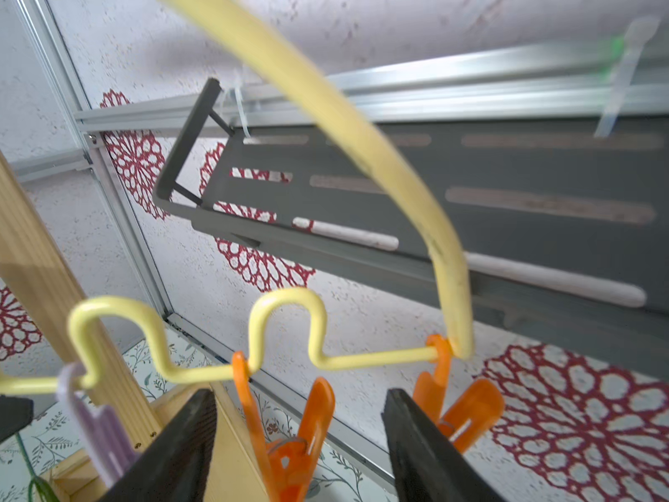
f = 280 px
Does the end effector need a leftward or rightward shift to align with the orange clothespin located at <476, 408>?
It's right for the orange clothespin located at <476, 408>.
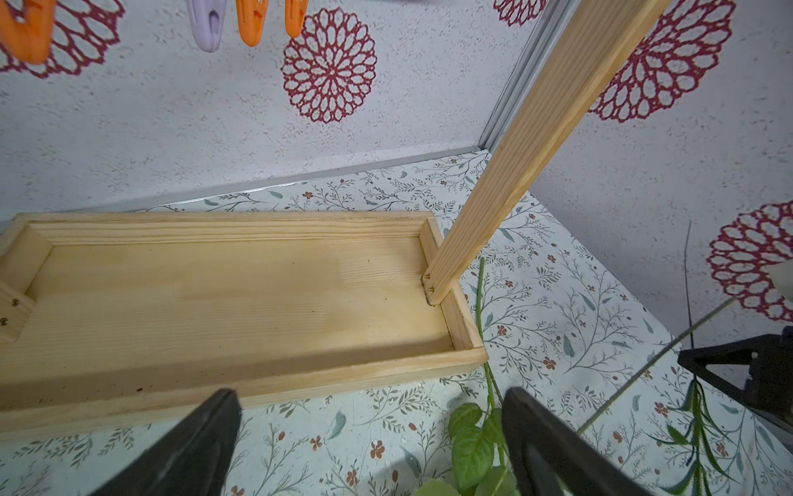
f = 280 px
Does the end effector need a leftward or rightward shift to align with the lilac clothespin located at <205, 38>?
It's left for the lilac clothespin located at <205, 38>.
